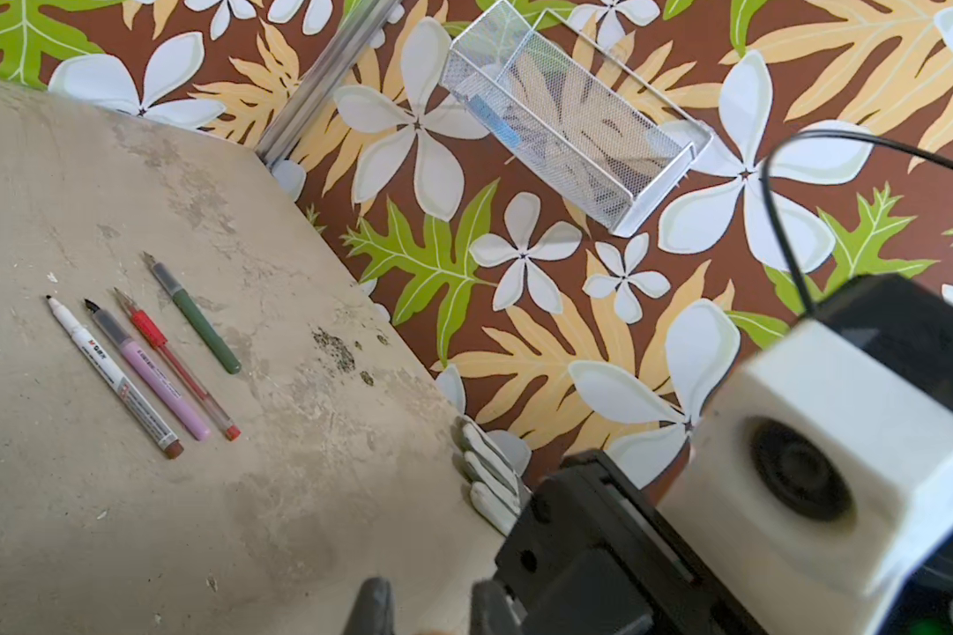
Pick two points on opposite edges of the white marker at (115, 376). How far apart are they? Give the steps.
Real size ~ 12.9 cm
Edge pixels: (49, 295), (178, 454)
Apparent size = sqrt((178 - 49)**2 + (454 - 295)**2) = 205 px
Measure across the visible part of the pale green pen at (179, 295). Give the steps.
Real size ~ 12.5 cm
Edge pixels: (147, 252), (237, 373)
Apparent size = sqrt((237 - 147)**2 + (373 - 252)**2) = 151 px
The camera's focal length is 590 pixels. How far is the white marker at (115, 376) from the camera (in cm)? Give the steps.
Distance = focal length * real size / apparent size = 590 * 12.9 / 205 = 37.1 cm
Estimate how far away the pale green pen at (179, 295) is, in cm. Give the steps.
Distance = focal length * real size / apparent size = 590 * 12.5 / 151 = 48.8 cm
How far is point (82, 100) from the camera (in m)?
0.64
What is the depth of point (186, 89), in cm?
73.1
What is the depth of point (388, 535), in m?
0.47
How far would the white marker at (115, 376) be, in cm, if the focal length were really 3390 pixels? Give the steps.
Distance = focal length * real size / apparent size = 3390 * 12.9 / 205 = 213.3 cm
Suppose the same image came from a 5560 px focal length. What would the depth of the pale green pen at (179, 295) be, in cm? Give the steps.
Distance = focal length * real size / apparent size = 5560 * 12.5 / 151 = 460.3 cm
